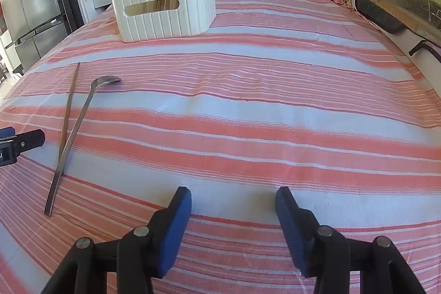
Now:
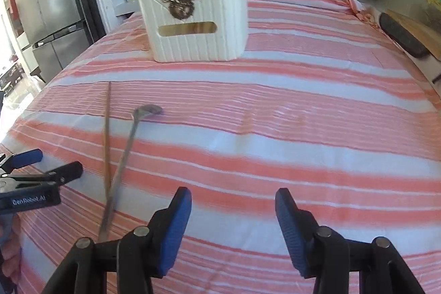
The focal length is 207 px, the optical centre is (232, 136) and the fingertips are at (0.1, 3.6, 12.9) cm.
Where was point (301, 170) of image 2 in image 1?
[254, 127]
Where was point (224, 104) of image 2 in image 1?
[180, 71]
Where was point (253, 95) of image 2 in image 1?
[211, 61]
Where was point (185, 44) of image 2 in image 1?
[149, 22]
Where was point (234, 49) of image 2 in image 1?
[197, 25]
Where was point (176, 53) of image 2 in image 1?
[142, 32]
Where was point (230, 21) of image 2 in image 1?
out of view
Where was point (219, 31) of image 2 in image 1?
[181, 6]
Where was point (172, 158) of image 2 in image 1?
[122, 121]
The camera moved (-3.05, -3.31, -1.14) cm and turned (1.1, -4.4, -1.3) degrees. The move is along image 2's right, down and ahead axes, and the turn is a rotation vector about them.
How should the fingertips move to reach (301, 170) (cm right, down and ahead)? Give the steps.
In image 1: (254, 127)
Lens distortion: small
Without the rotation = (254, 127) rotated by (-1.1, 4.4, 1.3) degrees = (270, 132)
Shift in y = 132 - 170 = -38 px
Pixels from centre = 132 - 136 = -4 px
Depth = (focal length · move down - pixels from centre · move ahead) / shift = (207 · (-3.31) - (-4) · (-1.14)) / (-38) = (-685.17 - 4.56) / (-38) = -689.73 / (-38) = 18.2 cm
Right of the camera ≈ 6.4 cm
Down from the camera ≈ 3.1 cm
From the fingertips = (right, down, depth) - fingertips = (6.4, 3.1, 18.2) - (0.1, 3.6, 12.9) = (6.3, -0.5, 5.3) cm
Is that point where the fingertips would close? no
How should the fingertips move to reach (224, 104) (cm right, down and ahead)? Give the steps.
In image 1: (180, 71)
Lens distortion: too large to triangulate
Estimated depth ≈ 23.6 cm
Right of the camera = (x - centre x) · depth / focal length = (224 - 232) · 23.6 / 207 = -0.9 cm
Down from the camera = (y - centre y) · depth / focal length = (104 - 136) · 23.6 / 207 = -3.6 cm
From the fingertips = (right, down, depth) - fingertips = (-0.9, -3.6, 23.6) - (0.1, 3.6, 12.9) = (-1.0, -7.2, 10.7) cm
Is that point where the fingertips would close? no
